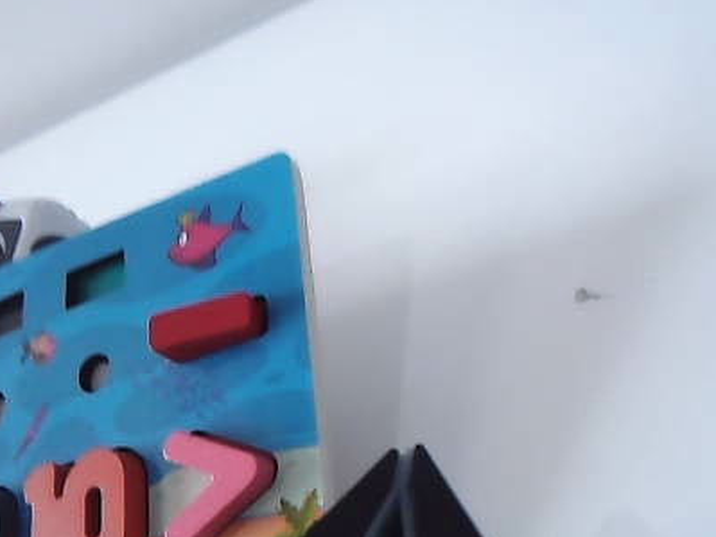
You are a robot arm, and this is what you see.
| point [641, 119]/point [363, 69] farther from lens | point [363, 69] |
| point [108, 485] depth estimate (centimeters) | 25 |
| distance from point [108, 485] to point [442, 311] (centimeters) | 12 |
